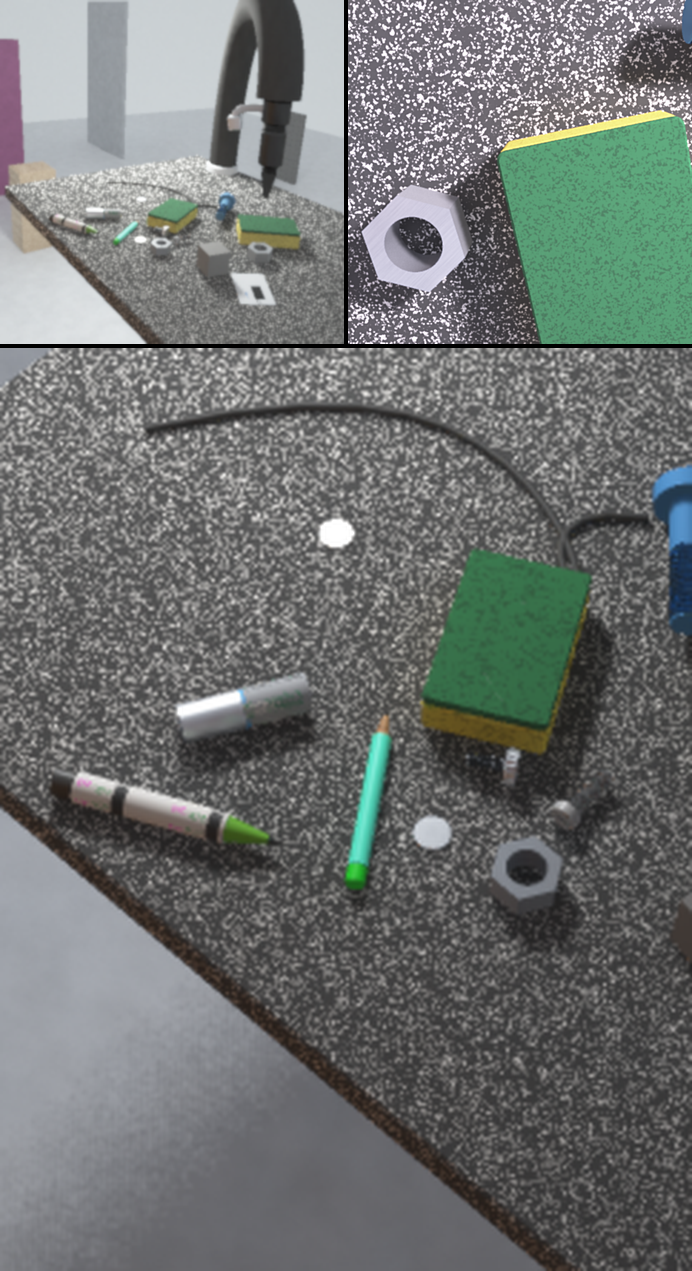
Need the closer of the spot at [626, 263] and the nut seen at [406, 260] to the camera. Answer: the spot at [626, 263]
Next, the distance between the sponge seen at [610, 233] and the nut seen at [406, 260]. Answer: 93 mm
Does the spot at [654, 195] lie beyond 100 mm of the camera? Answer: yep
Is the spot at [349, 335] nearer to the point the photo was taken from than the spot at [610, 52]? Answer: nope
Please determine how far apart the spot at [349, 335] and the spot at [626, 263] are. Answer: 142 mm
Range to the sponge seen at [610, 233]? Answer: 191 mm
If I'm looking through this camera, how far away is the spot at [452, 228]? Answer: 208 mm
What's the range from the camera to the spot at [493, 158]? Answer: 221 mm
